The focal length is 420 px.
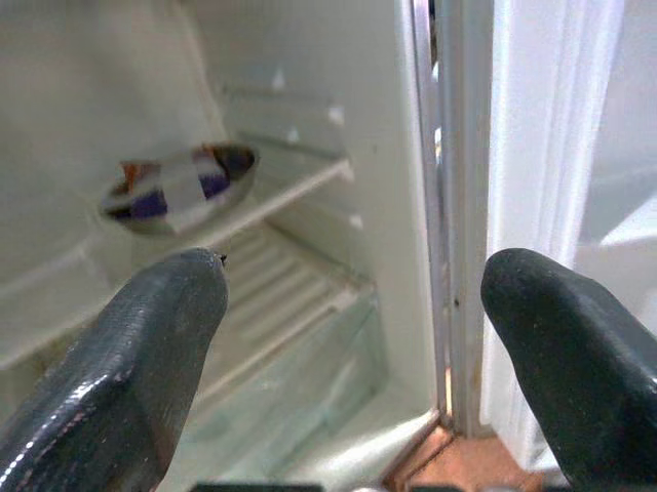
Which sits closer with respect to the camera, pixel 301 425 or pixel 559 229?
pixel 559 229

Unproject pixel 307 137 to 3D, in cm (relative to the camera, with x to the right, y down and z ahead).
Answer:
(-3.1, -12.1, 47.2)

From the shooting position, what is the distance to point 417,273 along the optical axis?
1.549ft

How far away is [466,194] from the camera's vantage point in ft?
1.212

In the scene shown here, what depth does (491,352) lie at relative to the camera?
0.480 metres

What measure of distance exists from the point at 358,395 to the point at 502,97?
0.498m

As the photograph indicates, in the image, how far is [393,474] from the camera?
0.628 metres

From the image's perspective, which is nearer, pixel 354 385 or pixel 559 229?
pixel 559 229

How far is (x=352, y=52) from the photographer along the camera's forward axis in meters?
0.361

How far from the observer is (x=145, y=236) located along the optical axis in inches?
14.22

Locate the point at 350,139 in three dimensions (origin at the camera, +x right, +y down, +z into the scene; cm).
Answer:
(1.6, -10.6, 42.3)

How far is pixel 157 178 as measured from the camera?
0.407 metres

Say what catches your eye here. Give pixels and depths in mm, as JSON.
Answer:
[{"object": "dark bowl", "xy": [242, 162], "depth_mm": 415}]

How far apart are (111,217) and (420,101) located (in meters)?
0.283

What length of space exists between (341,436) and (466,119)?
0.492m

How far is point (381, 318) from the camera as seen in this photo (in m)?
0.591

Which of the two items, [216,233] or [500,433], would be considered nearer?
[216,233]

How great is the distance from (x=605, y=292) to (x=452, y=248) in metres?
0.354
